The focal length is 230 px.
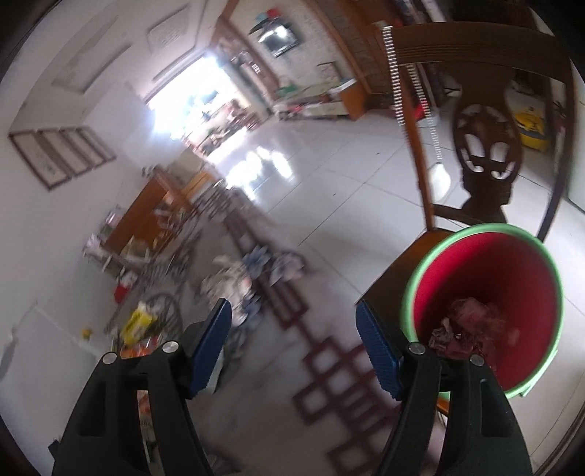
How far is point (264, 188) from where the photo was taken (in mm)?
2306

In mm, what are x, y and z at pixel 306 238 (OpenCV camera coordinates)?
(91, -56, 1493)

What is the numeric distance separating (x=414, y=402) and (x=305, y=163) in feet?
7.438

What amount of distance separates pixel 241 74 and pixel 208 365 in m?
5.326

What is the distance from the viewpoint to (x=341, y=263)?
1.221 metres

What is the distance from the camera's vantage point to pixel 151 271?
2.162 ft

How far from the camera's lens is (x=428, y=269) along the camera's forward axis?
10.93 inches

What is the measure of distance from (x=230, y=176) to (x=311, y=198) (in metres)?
1.877

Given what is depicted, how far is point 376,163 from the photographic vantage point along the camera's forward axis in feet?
5.050

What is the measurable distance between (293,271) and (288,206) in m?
1.583

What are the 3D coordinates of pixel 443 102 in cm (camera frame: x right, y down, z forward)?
(146.7, -140.5, 148.3)

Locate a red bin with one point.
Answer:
[512, 271]

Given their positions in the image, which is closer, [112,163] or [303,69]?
[112,163]

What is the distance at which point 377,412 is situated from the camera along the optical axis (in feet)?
0.469

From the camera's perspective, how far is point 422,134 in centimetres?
141.3

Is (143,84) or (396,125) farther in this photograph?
(143,84)

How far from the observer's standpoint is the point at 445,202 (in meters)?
1.020

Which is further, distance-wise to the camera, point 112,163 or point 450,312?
point 112,163
